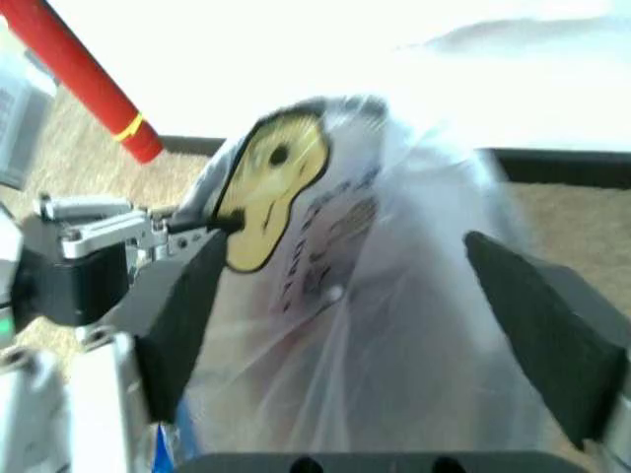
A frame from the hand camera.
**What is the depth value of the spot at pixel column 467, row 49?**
About 0.363 m.

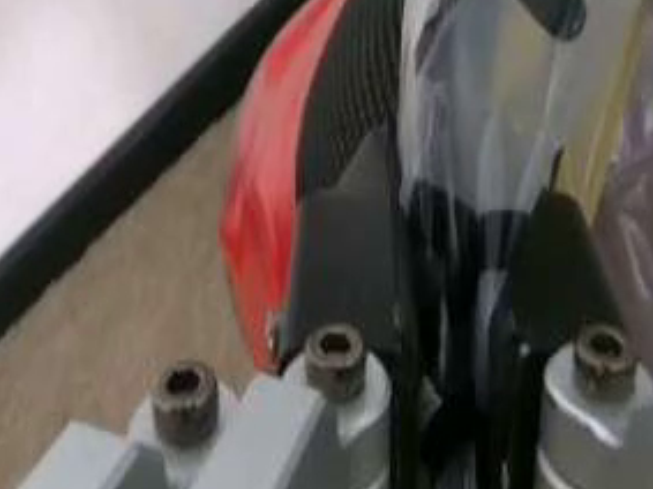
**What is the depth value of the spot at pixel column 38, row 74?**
About 0.492 m.

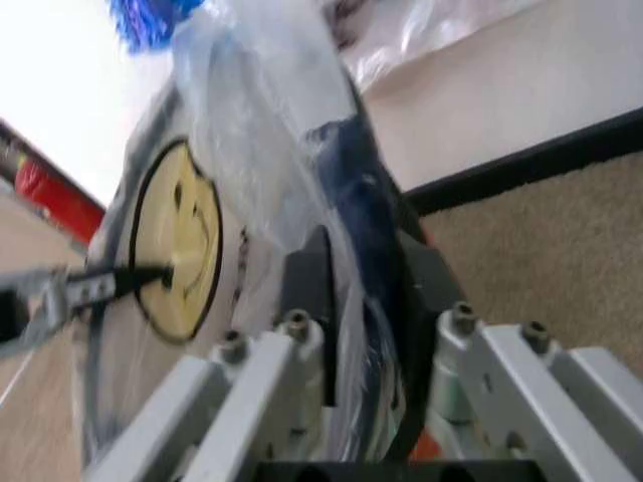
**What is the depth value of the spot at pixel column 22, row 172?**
About 0.743 m.

